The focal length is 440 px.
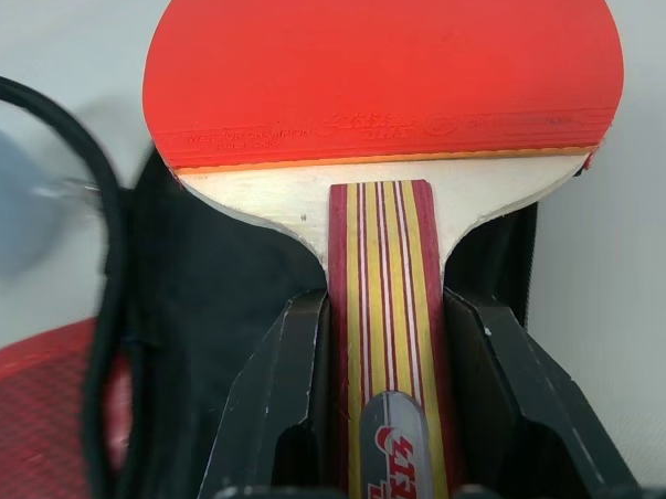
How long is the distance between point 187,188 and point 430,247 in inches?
2.74

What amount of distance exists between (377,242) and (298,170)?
0.105ft

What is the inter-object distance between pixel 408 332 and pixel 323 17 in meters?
0.095

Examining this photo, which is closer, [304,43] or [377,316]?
[377,316]

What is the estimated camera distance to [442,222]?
0.103 meters

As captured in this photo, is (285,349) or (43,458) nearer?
(285,349)

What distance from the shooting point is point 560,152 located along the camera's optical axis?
4.26 inches

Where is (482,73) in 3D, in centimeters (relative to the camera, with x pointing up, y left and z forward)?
(4.7, -4.0, 11.7)

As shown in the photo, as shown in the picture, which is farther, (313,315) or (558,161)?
(558,161)

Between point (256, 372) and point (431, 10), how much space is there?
111 millimetres

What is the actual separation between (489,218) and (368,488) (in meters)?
0.068

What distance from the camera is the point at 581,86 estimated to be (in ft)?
0.372

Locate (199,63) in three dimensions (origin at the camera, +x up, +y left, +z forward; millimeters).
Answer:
(54, 39, 126)

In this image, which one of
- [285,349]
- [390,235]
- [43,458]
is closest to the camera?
[285,349]

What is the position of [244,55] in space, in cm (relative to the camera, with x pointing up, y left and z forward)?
(5.6, 2.6, 12.6)

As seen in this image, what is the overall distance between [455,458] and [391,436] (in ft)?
0.037

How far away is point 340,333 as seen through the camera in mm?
84

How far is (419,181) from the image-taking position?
104 mm

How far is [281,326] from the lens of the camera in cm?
7.4

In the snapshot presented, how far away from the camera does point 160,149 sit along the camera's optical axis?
4.71 inches

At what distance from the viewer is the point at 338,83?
0.120 meters

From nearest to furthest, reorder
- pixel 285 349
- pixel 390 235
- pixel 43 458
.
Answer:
pixel 285 349 → pixel 390 235 → pixel 43 458

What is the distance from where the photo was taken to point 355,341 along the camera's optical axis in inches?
3.25
